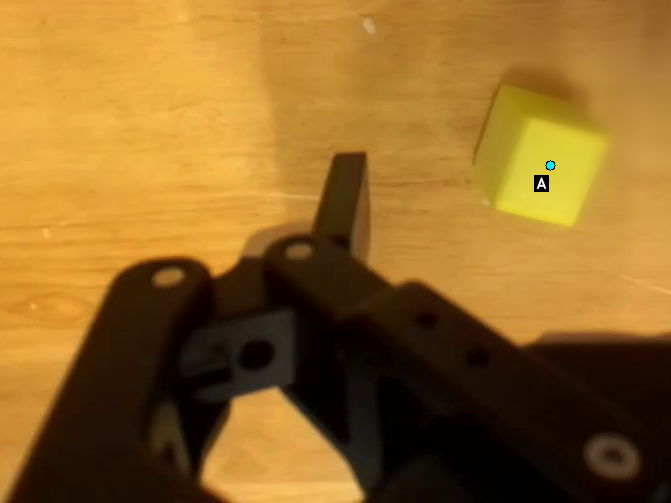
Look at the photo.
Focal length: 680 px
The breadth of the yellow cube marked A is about 4.1 cm.
